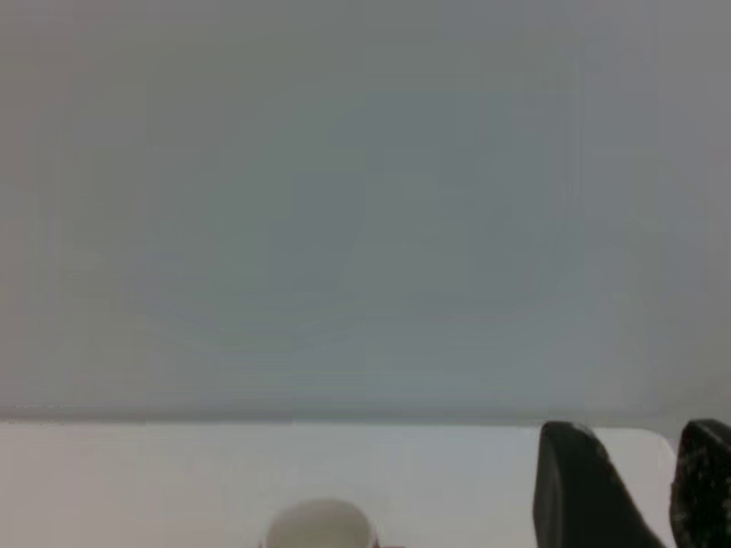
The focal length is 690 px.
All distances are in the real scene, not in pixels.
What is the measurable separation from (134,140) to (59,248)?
0.456 feet

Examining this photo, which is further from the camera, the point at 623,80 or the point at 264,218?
the point at 264,218

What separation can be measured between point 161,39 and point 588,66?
35.1 cm

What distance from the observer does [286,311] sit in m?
0.699

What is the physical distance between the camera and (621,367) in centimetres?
72.1

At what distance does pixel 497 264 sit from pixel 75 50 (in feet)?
1.365

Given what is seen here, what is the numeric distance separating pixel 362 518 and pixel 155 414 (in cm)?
32.1

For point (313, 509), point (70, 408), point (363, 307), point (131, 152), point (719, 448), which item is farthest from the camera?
point (70, 408)

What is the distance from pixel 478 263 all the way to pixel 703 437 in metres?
0.553

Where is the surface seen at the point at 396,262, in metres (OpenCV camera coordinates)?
(0.036, -0.017, 0.668)

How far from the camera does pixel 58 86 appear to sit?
1.955ft

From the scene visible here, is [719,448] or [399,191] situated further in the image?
[399,191]

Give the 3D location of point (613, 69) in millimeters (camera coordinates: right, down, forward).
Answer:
(209, -174, 576)

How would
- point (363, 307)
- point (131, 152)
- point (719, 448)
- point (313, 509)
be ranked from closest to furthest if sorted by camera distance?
point (719, 448)
point (313, 509)
point (131, 152)
point (363, 307)

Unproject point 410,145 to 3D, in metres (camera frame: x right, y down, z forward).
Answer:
(0.045, -0.118, 0.611)

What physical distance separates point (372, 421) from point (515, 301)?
0.207 m

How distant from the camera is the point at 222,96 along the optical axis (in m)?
0.596

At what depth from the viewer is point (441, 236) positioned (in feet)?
2.147

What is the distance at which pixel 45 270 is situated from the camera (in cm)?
68.3

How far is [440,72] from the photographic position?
0.580 meters

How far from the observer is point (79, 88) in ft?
1.957

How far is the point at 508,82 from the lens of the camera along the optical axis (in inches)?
22.96

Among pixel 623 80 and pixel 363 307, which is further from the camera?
pixel 363 307
